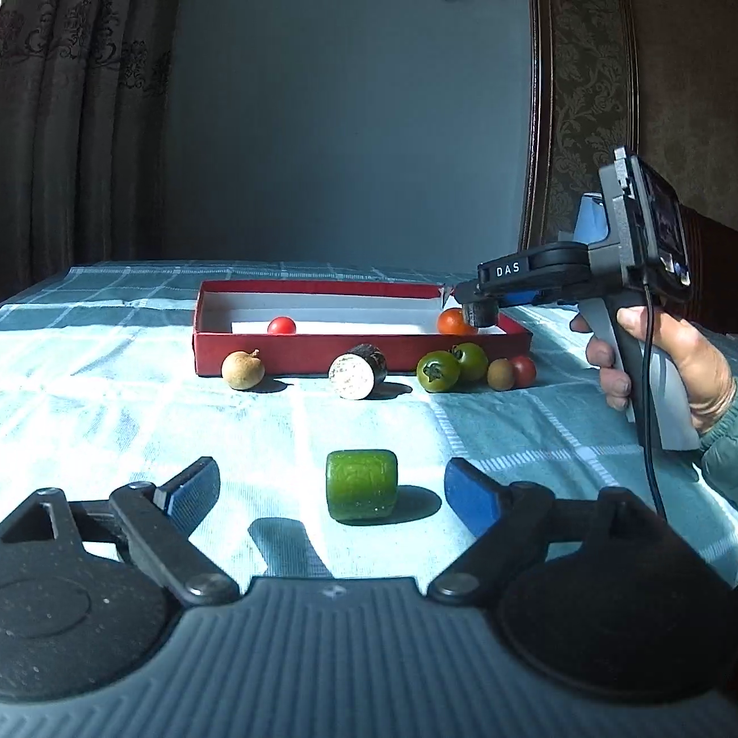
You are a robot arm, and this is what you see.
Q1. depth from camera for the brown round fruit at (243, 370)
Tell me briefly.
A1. About 29.5 centimetres.

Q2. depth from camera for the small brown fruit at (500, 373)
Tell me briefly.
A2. About 33.1 centimetres.

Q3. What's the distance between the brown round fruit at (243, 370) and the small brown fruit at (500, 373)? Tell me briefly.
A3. Estimated: 20.4 centimetres.

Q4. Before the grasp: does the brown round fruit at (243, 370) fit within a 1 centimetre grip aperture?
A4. no

